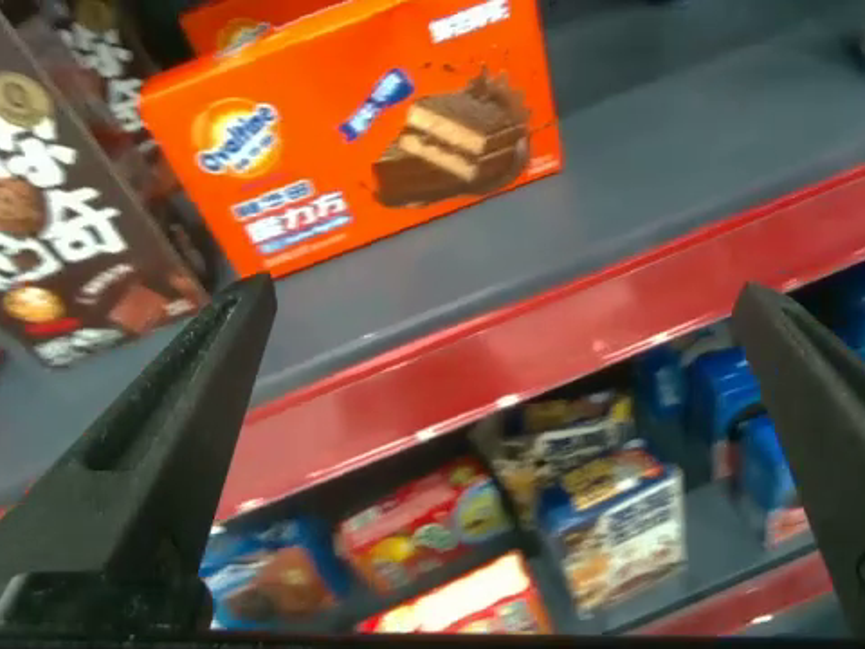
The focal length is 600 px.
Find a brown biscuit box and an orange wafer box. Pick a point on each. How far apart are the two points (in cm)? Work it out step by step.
Brown biscuit box: pixel (15, 197), depth: about 24.0 cm
Orange wafer box: pixel (352, 125), depth: about 26.4 cm
Offset across the image: about 13.9 cm
Depth offset = 26.4 - 24.0 = 2.4 cm
Distance = sqrt(offset across the image^2 + depth offset^2) = sqrt(13.9^2 + 2.4^2) = 14.1 cm
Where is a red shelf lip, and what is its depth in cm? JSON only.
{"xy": [467, 370], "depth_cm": 24.7}
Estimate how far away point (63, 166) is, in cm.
23.7
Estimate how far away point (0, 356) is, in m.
0.324
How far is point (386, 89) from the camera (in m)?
0.259
